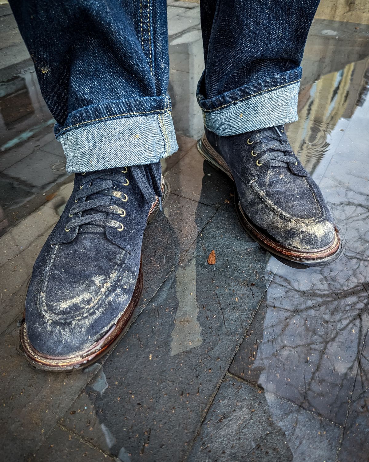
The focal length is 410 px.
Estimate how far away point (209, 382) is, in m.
0.406
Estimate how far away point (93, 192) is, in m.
0.472
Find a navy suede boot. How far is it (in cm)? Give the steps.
Pixel: (90, 267)
Edges: (48, 369), (136, 166)
Apparent span = sqrt((136 - 48)^2 + (369 - 166)^2) = 221 px
True span: about 23.7 cm
Depth = focal length * true span / apparent span = 410 * 23.7 / 221 = 44.0 cm
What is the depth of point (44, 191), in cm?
62.4
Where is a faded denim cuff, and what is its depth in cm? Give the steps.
Pixel: (117, 135)
Edges: (61, 144), (172, 124)
Apparent span = sqrt((172 - 61)^2 + (144 - 124)^2) = 113 px
True span: about 12.4 cm
Depth = focal length * true span / apparent span = 410 * 12.4 / 113 = 45.0 cm
